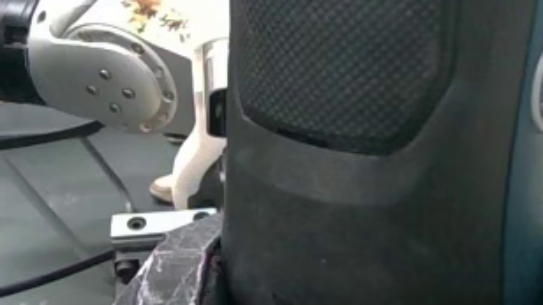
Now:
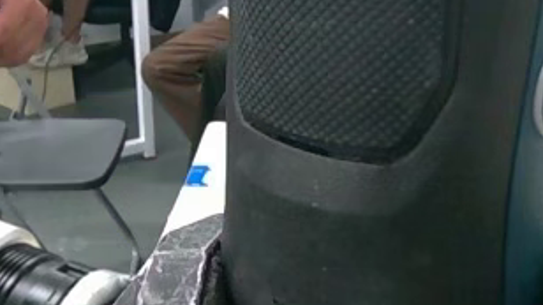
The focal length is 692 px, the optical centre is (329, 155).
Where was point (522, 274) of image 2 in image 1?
on the gripper
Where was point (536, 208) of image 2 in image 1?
on the gripper
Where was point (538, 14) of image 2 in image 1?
on the gripper
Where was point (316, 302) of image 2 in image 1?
on the gripper
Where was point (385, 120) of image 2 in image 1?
moved
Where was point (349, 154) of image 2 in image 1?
moved
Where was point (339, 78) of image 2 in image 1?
moved
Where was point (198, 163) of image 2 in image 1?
hidden
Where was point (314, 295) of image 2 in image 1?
on the gripper
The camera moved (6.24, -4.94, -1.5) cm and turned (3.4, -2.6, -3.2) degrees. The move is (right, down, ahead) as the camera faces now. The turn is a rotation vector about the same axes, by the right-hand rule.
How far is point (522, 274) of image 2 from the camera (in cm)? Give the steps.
Same point in image 1: it moves with the camera, so can't triangulate
Estimated depth ≈ 7.2 cm
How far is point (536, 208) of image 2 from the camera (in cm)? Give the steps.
Same point in image 1: it moves with the camera, so can't triangulate
Estimated depth ≈ 7.0 cm
